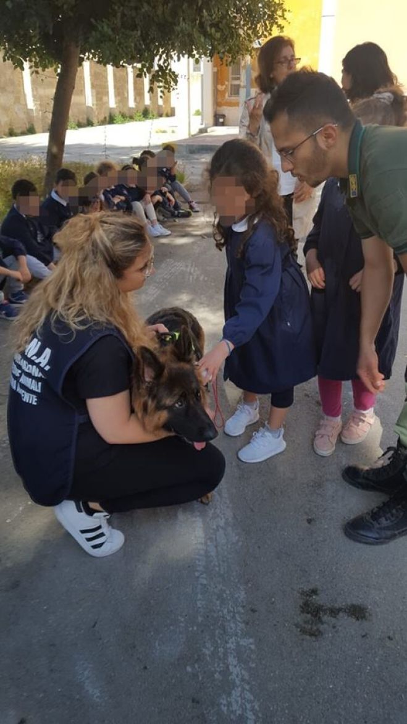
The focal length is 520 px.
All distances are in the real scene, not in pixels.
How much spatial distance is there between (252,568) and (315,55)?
59.3 ft

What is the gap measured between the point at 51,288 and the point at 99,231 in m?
0.31

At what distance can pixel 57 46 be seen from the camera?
7613 millimetres

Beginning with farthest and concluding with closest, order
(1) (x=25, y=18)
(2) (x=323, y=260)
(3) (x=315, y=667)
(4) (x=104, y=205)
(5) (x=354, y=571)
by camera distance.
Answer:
(4) (x=104, y=205) > (1) (x=25, y=18) > (2) (x=323, y=260) > (5) (x=354, y=571) > (3) (x=315, y=667)

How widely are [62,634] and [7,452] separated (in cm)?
139

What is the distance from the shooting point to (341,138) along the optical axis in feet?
6.36

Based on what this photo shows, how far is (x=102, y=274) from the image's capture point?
2.07 m

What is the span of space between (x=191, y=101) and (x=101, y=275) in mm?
26101

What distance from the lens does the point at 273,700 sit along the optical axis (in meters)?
1.83

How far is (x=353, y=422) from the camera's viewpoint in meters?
3.30

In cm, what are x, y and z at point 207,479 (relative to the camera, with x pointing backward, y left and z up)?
(-260, -2, -59)

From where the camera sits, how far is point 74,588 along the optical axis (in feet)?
7.45

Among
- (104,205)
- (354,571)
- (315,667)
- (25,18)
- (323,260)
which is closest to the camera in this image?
(315,667)

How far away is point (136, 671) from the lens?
1929 mm

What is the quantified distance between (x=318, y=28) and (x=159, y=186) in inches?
456

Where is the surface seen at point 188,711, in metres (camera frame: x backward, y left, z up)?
(-1.79, 0.05, -1.21)

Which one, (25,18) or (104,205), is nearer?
(25,18)

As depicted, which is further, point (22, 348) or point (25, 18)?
point (25, 18)

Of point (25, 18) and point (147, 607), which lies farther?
point (25, 18)

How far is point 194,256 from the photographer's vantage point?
23.0ft

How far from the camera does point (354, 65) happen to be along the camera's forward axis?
3.01 metres

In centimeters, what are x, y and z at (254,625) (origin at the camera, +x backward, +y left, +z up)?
(-211, -21, -107)

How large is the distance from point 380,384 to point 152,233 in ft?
19.7
